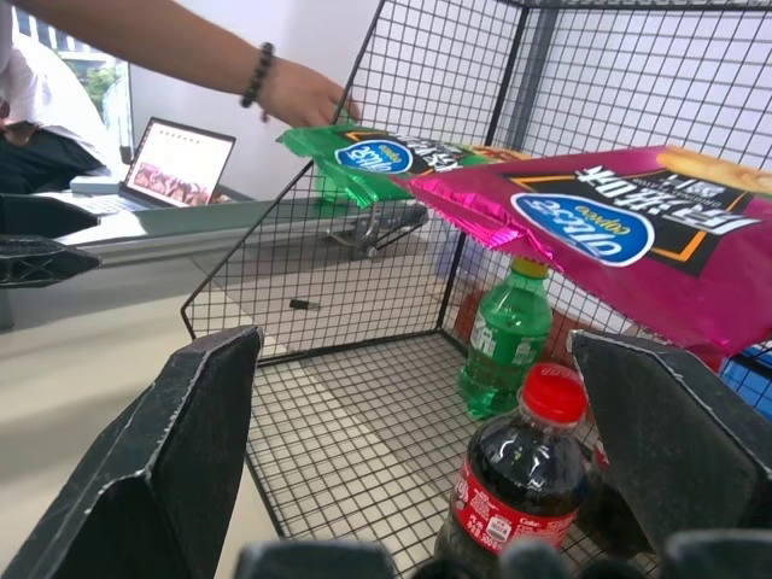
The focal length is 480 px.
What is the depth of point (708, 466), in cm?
6.3
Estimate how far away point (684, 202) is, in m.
0.19
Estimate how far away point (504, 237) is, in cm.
16.5
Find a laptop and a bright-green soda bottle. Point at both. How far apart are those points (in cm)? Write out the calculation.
Laptop: at (177, 165), depth ≈ 112.9 cm
Bright-green soda bottle: at (513, 322), depth ≈ 38.0 cm
Difference across the image ≈ 67.3 cm
Depth difference = 112.9 - 38.0 = 74.9 cm
Total distance = √(difference across the image² + depth difference²) = √(67.3² + 74.9²) = 100.7 cm
